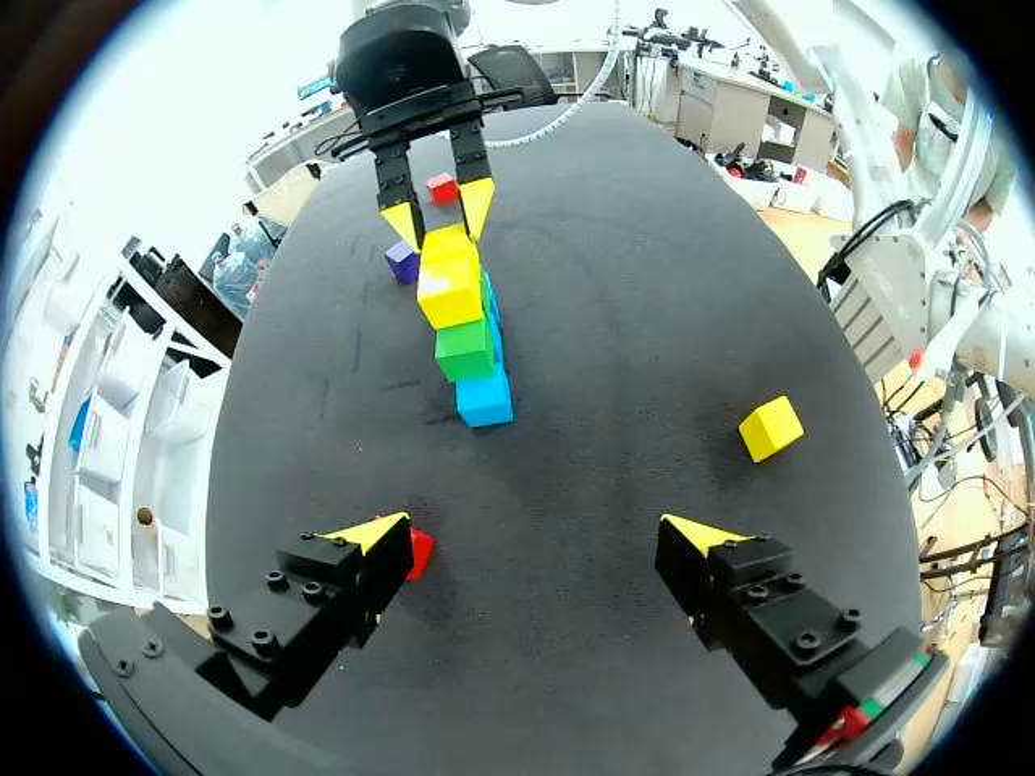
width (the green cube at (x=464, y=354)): 0.033 metres
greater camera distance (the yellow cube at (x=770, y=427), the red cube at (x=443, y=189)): the red cube
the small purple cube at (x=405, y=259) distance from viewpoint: 0.282 metres
